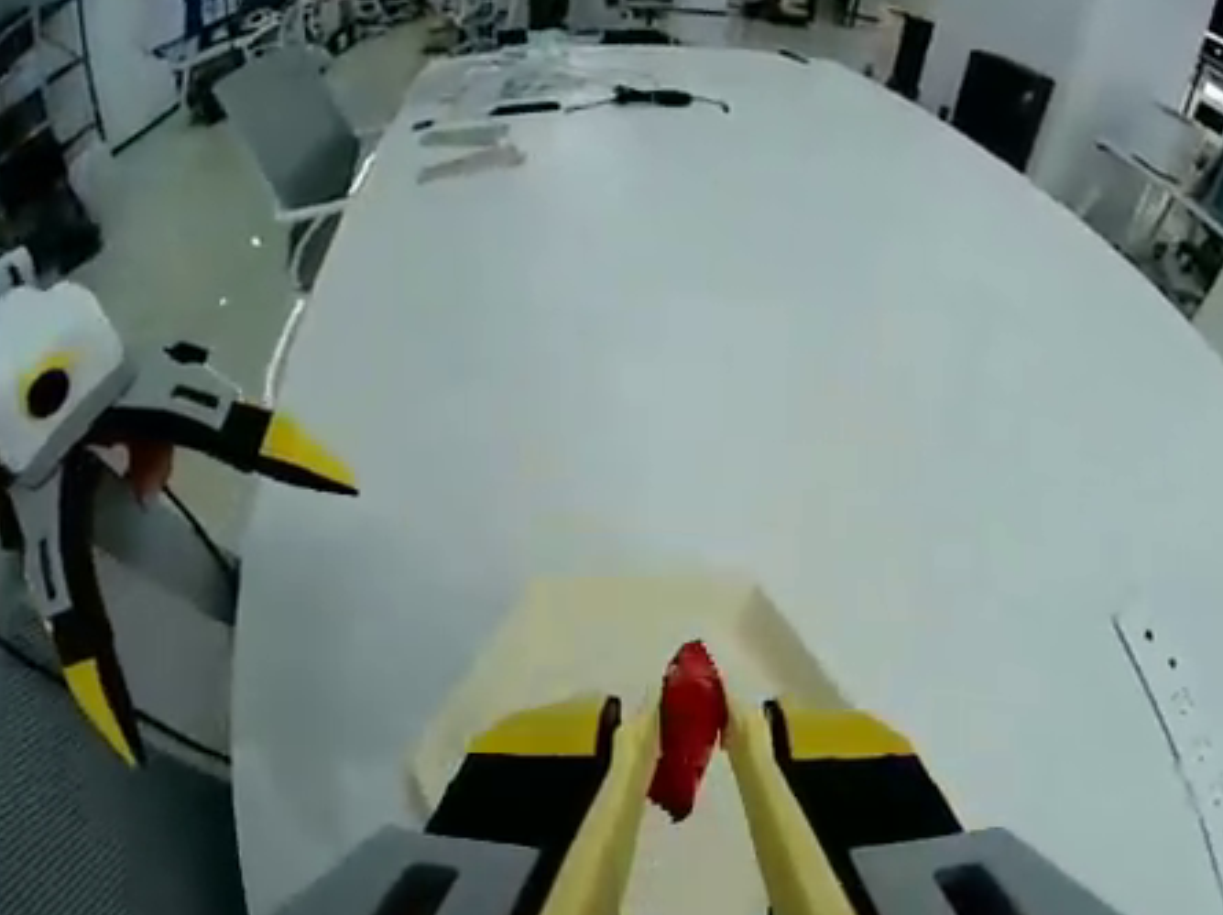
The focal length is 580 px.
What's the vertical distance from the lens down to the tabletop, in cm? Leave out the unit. 30.1
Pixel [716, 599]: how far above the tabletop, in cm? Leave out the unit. 2.5
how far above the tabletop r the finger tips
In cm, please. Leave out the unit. 17.0
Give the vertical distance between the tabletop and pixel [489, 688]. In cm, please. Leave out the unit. 2.2
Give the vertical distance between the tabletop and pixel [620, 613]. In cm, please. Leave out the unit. 1.6
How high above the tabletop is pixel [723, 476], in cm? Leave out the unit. 0.0
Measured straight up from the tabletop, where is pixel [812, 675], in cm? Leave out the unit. 2.9
